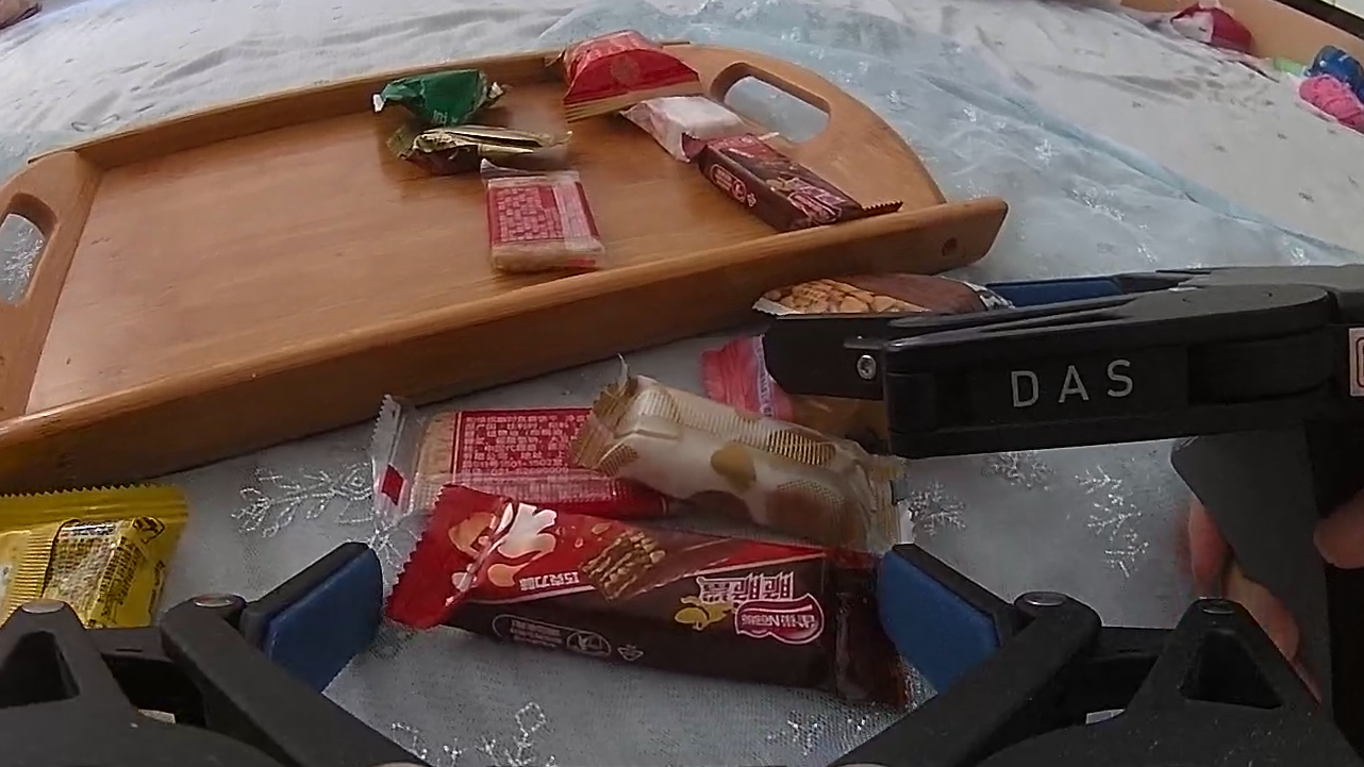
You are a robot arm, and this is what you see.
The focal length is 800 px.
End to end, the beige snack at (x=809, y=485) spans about 3 inches.
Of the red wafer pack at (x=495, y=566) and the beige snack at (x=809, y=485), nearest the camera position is the red wafer pack.
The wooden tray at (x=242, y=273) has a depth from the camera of 10 inches.
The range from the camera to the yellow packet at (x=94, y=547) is 5 inches.
